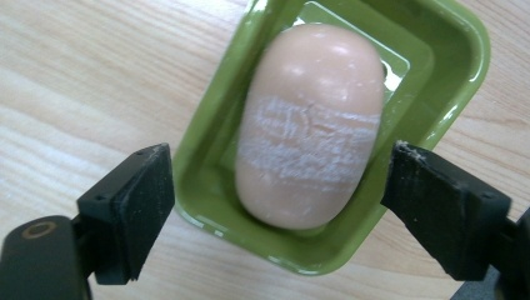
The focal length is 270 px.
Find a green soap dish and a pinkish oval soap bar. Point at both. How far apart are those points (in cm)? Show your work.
Green soap dish: at (464, 69), depth ≈ 10.6 cm
Pinkish oval soap bar: at (311, 125), depth ≈ 10.7 cm
Offset in the image plane ≈ 6.4 cm
Depth offset = 10.7 - 10.6 = 0.1 cm
Total distance = √(offset in the image plane² + depth offset²) = √(6.4² + 0.1²) = 6.4 cm
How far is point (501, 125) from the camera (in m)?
0.144
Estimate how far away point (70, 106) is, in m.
0.143
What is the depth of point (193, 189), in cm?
12.7
